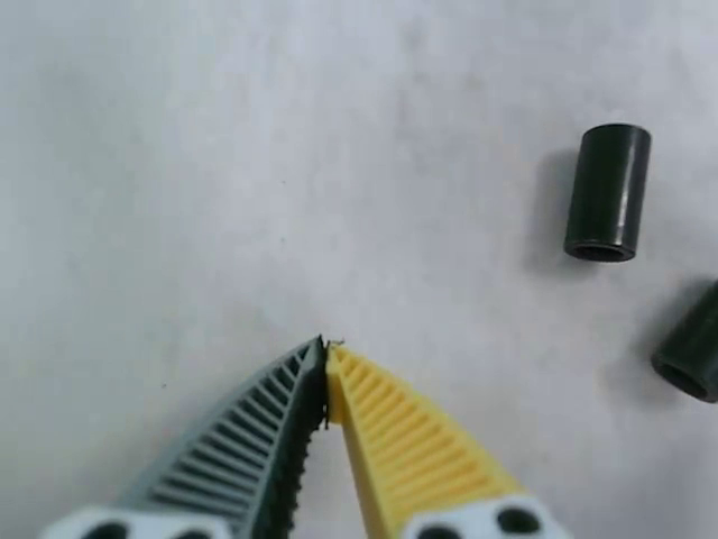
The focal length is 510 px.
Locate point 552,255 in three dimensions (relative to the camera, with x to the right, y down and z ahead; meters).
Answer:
(0.056, -0.005, 0.148)

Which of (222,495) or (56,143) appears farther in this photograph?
(56,143)

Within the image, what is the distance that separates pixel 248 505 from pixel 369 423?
0.028 meters

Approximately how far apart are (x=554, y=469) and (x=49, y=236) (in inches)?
6.53

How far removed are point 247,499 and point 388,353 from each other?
72 mm

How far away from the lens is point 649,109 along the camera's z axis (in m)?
0.154

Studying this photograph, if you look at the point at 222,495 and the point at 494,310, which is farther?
the point at 494,310

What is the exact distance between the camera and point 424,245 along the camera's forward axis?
15.1cm

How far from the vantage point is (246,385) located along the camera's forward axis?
0.108 meters

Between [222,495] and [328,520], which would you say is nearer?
[222,495]

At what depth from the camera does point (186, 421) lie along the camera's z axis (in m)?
0.148

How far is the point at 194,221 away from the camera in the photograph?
15.8 centimetres

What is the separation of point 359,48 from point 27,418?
0.153 metres

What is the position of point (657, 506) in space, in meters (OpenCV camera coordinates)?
(0.079, 0.062, 0.135)

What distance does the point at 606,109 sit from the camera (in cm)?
15.4

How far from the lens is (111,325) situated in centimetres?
15.4

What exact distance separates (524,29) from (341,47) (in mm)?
58

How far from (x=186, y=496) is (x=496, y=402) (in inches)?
3.56

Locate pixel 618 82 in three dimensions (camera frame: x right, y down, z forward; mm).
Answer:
(79, -58, 156)

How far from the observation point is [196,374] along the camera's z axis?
150 millimetres

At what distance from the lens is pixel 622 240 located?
13.3cm
